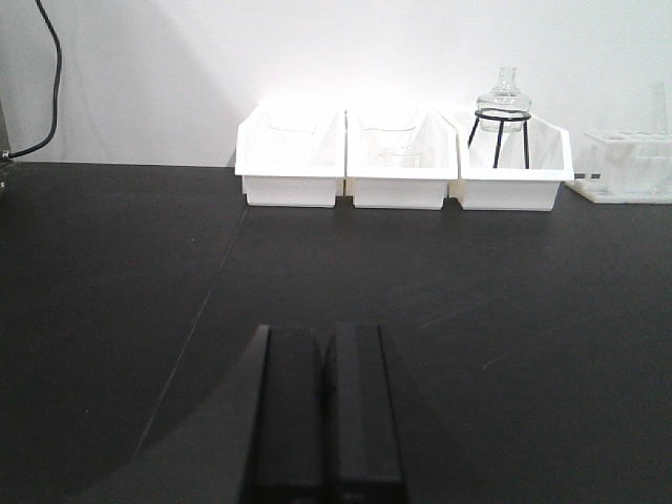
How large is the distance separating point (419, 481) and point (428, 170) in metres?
0.656

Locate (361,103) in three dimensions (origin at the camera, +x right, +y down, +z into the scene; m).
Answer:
(0.062, -0.213, 0.879)

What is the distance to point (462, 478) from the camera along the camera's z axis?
0.071m

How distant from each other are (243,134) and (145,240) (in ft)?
0.681

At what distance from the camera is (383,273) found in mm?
557

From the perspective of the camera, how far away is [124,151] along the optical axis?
35.81 inches

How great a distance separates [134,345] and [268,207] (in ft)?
1.108

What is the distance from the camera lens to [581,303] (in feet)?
1.669

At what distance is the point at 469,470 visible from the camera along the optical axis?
73mm

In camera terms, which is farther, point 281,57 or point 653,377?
point 281,57

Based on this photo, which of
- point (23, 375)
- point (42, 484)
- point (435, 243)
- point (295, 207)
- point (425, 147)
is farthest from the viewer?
point (425, 147)

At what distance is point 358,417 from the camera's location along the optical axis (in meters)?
0.083

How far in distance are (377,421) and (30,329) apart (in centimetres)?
45.2

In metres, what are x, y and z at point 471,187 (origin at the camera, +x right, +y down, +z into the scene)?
(0.203, -0.058, 0.718)

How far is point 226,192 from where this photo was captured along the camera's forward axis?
78.8 centimetres

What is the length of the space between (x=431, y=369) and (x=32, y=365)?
309mm

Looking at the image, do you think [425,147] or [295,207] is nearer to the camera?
[295,207]

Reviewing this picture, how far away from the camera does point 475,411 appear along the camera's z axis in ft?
1.213

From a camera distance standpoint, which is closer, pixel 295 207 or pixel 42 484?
pixel 42 484

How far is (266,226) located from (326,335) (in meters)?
0.255

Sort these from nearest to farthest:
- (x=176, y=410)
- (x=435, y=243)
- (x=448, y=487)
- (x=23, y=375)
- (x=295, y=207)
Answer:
1. (x=448, y=487)
2. (x=176, y=410)
3. (x=23, y=375)
4. (x=435, y=243)
5. (x=295, y=207)

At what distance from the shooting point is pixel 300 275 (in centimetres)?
55.0

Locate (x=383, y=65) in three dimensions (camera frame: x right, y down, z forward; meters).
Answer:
(0.096, -0.269, 0.855)
